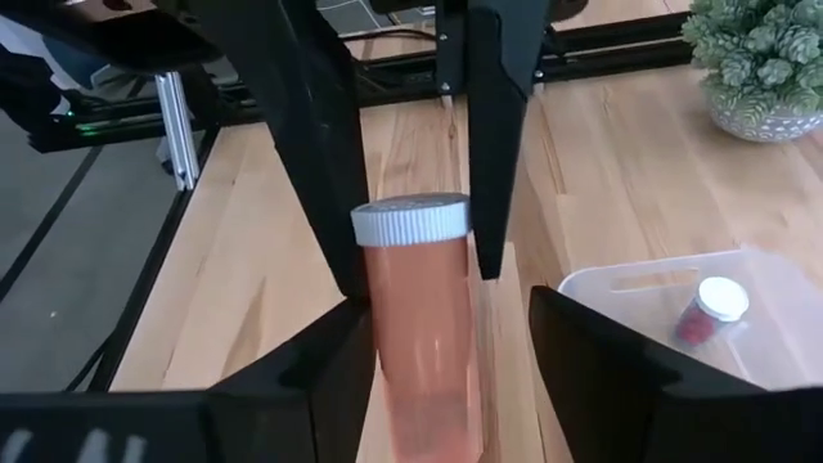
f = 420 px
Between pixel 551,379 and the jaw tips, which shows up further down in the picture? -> Pixel 551,379.
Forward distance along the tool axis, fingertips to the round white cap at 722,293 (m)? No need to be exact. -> 0.13 m.
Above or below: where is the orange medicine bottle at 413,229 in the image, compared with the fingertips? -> Above.
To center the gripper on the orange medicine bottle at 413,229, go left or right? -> Left.
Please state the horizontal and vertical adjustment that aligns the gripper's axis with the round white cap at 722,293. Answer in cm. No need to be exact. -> Right 17 cm; down 7 cm.
